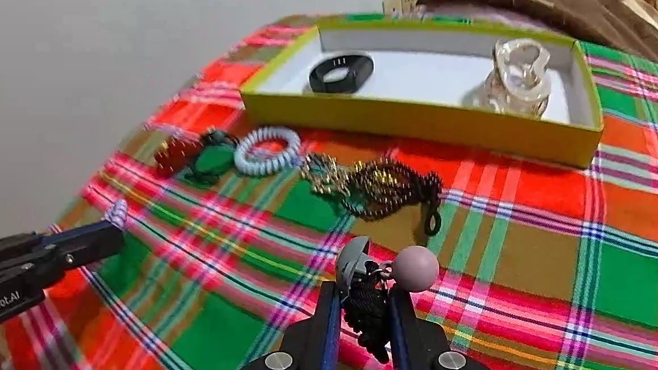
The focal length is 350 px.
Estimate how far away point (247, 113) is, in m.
0.29
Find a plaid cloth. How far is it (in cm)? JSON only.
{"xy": [608, 277], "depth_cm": 14.9}
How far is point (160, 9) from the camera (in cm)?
69.3
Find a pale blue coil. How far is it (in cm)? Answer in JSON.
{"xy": [251, 166], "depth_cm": 24.7}
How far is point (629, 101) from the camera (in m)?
0.24
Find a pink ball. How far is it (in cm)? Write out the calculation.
Location: (415, 269)
Endpoints: (395, 258), (435, 279)
Size in the image = sqrt((435 - 395)^2 + (279 - 258)^2) = 45 px
Actual size: about 1.6 cm
Depth = focal length * actual size / size in the image = 350 * 1.6 / 45 = 12.4 cm
